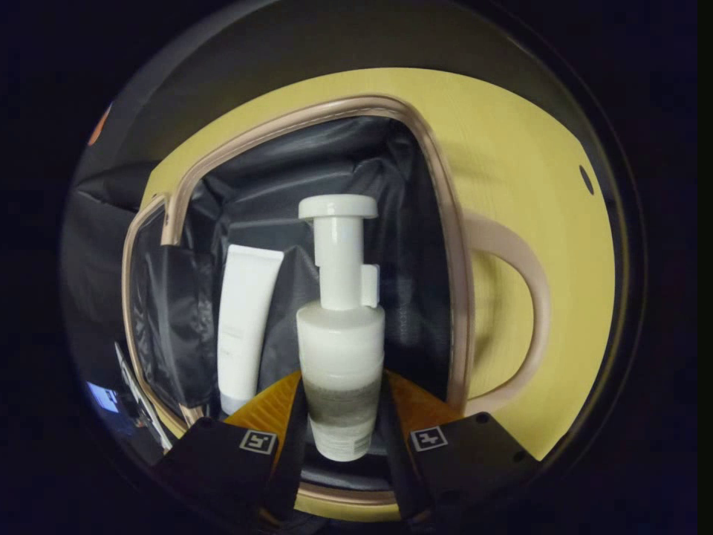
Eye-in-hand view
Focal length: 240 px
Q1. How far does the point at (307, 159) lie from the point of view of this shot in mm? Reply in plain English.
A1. In this image, the depth of the point at (307, 159) is roughly 182 millimeters.

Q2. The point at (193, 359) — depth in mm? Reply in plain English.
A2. The distance from the camera to the point at (193, 359) is 189 millimeters.

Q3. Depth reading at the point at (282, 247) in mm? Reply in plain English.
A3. The distance from the camera to the point at (282, 247) is 197 millimeters.

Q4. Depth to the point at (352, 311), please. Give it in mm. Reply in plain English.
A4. From the lens, the point at (352, 311) is about 98 millimeters away.

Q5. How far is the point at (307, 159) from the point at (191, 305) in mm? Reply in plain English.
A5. The real-world distance between the point at (307, 159) and the point at (191, 305) is approximately 189 millimeters.

